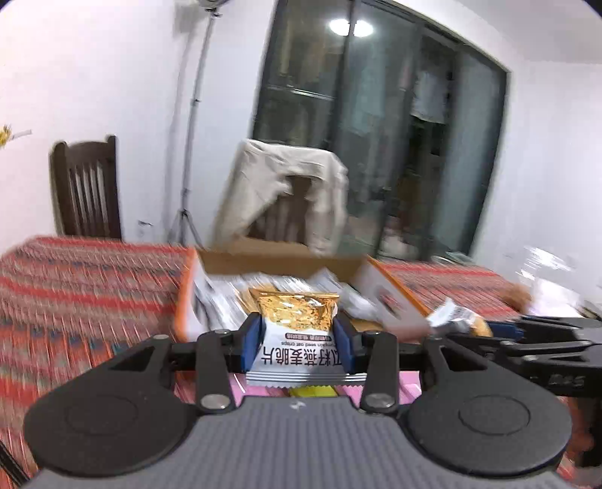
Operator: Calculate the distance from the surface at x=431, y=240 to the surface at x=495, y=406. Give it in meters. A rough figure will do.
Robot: 2.7
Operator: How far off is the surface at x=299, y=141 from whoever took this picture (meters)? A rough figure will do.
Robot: 2.0
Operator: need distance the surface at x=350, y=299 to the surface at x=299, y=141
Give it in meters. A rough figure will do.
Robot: 1.8
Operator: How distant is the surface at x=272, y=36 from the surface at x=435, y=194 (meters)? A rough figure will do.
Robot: 1.9
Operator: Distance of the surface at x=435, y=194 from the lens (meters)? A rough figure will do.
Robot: 2.3
